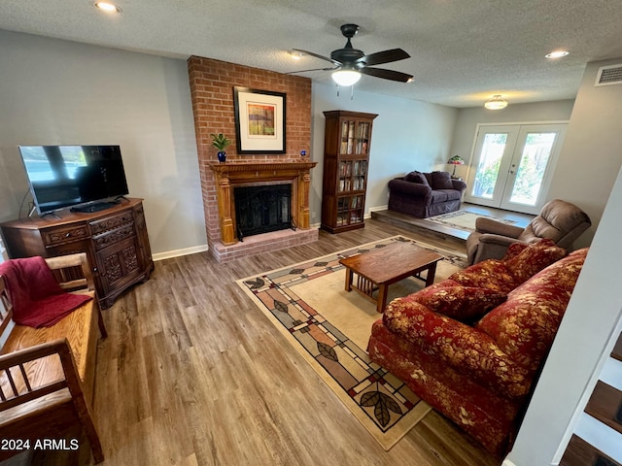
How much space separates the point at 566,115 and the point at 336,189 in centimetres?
509

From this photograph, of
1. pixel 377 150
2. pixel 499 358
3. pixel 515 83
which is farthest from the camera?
pixel 377 150

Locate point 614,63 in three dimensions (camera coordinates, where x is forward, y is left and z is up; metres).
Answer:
(2.68, -3.10, 1.73)

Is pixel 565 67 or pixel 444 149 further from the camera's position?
pixel 444 149

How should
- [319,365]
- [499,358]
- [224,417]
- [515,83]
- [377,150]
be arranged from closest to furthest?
[499,358] < [224,417] < [319,365] < [515,83] < [377,150]

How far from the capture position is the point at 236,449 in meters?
1.42

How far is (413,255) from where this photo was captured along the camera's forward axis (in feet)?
9.58

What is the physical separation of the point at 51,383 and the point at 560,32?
4.04 metres

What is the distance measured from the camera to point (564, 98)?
17.0ft

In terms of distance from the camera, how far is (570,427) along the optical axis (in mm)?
1060

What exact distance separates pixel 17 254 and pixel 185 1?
247 cm

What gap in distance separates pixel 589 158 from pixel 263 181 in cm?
389

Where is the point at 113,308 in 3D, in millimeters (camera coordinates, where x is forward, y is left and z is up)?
(2582, 1942, -740)

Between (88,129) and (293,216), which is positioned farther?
(293,216)

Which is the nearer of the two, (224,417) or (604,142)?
(224,417)

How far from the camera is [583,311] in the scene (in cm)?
96

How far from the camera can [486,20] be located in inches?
78.7

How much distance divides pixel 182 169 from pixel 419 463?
12.2 ft

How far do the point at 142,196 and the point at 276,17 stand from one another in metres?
2.53

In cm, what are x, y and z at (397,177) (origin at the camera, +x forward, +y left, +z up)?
(616, -201, 131)

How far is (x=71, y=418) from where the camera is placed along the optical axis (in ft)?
4.07

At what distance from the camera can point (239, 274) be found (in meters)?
3.27

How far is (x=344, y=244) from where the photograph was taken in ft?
14.2
